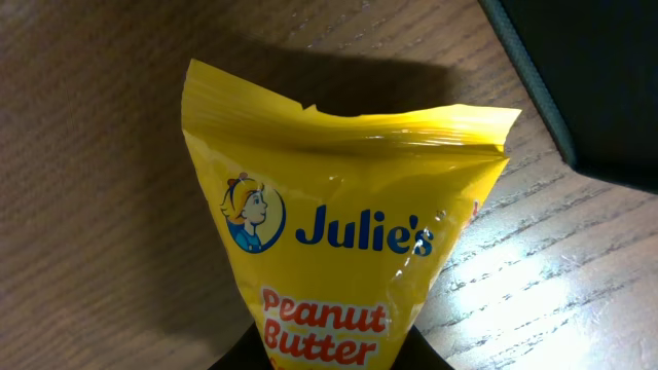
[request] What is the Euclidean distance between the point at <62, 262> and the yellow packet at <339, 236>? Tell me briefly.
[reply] As the crow flies, the point at <62, 262> to the yellow packet at <339, 236> is 0.10 m.
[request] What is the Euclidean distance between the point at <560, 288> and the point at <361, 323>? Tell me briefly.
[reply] As the crow flies, the point at <560, 288> to the point at <361, 323> is 0.07 m.
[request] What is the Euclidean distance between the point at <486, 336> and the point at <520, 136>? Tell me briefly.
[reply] As the crow flies, the point at <486, 336> to the point at <520, 136> is 0.06 m.
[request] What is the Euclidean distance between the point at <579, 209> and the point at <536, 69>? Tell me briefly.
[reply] As the crow flies, the point at <579, 209> to the point at <536, 69> is 0.04 m.
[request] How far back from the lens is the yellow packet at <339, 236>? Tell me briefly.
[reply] The yellow packet at <339, 236> appears at a camera distance of 0.06 m.
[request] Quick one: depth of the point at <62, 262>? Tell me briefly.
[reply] Relative to the camera, the point at <62, 262> sits at a depth of 0.10 m.
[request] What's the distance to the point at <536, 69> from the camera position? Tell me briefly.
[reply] Along the camera's viewing axis, the point at <536, 69> is 0.08 m out.
